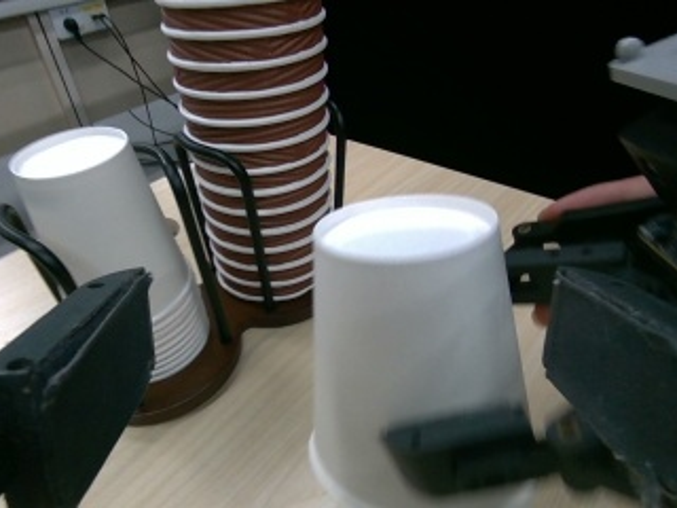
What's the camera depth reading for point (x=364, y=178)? Approximately 18.2 in
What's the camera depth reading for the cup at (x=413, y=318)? Approximately 4.9 in
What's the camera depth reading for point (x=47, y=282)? Approximately 9.8 in
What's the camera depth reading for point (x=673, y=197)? Approximately 5.9 in
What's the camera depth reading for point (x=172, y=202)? Approximately 17.8 in
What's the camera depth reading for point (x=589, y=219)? Approximately 6.9 in
